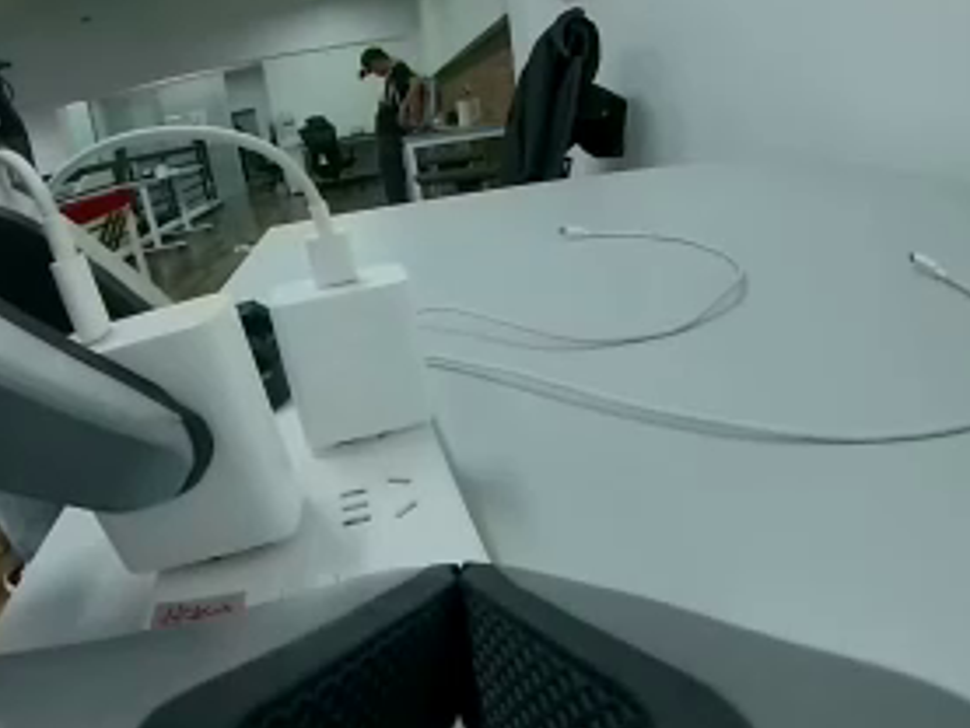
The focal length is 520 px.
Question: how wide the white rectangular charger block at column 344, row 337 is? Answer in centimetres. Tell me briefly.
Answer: The true width of the white rectangular charger block at column 344, row 337 is 4.4 centimeters.

